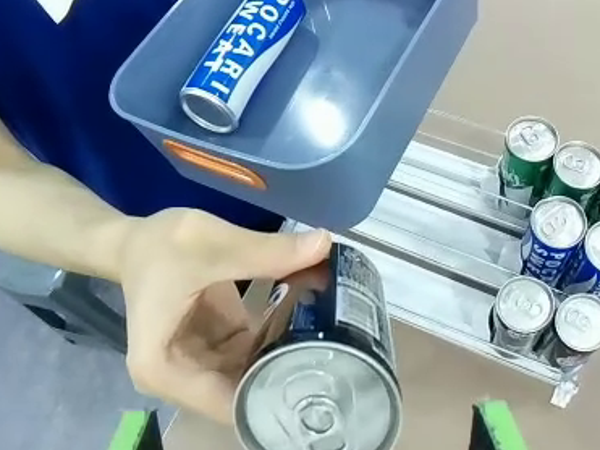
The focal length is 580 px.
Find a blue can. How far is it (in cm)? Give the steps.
Location: (215, 93)
Edges: (217, 37), (268, 68)
Span in the image = √((268 − 217)² + (68 − 37)²) = 60 px
True span ≈ 4.7 cm
Distance = focal length × true span ÷ span in the image = 580 × 4.7 ÷ 60 = 45.4 cm
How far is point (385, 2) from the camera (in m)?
0.49
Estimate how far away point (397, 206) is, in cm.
68.2
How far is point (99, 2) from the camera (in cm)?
43.4
